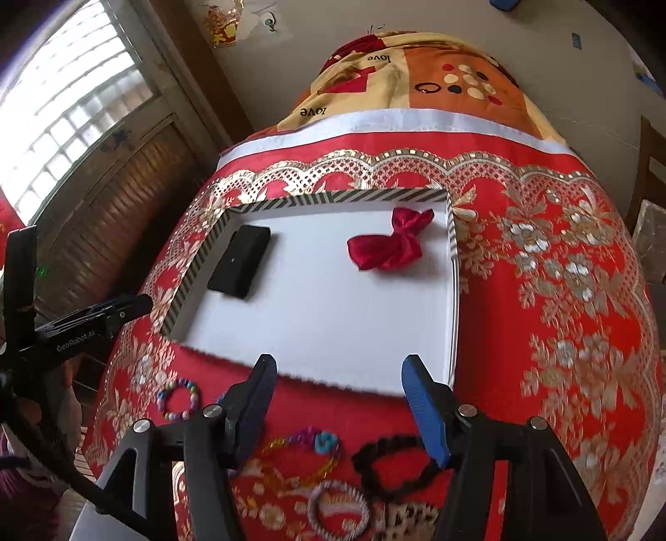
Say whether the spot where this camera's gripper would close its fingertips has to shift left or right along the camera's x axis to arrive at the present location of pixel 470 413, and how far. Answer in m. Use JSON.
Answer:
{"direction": "right", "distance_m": 0.045}

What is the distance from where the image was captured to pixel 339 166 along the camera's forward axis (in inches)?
13.94

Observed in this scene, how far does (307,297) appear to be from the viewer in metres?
0.280

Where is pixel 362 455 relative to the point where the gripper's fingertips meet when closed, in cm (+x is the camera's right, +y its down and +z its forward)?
(2.1, 9.3, 4.8)

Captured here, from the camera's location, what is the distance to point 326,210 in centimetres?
33.9

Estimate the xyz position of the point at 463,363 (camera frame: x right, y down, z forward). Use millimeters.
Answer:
(113, 60, 199)

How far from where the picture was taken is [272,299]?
0.964 feet

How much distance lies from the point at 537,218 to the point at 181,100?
88.4cm

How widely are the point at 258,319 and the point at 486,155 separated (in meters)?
0.380

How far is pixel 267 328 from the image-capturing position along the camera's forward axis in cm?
27.5

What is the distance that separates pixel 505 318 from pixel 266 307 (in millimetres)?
256

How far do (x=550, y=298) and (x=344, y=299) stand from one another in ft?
0.738

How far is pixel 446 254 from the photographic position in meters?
0.256

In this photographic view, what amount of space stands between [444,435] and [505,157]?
0.381 meters

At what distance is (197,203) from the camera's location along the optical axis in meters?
0.495

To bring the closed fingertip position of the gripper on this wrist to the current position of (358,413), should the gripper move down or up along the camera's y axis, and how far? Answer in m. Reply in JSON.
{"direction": "down", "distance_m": 0.065}

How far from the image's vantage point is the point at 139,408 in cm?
27.0

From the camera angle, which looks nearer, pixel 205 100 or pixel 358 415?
pixel 358 415

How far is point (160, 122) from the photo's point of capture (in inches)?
17.88

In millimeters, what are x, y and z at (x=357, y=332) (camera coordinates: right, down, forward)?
(22, 36, 242)

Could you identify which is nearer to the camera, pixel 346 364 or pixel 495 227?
pixel 346 364

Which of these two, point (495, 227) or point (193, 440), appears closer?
point (193, 440)

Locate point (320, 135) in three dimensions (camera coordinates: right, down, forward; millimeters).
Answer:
(-25, -280, 387)

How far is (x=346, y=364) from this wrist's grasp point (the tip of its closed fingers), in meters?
0.105

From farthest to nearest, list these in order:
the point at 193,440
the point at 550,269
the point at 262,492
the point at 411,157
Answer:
the point at 411,157 > the point at 550,269 > the point at 262,492 > the point at 193,440

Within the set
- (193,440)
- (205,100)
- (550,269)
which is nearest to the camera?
(193,440)

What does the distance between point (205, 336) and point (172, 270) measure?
0.201 metres
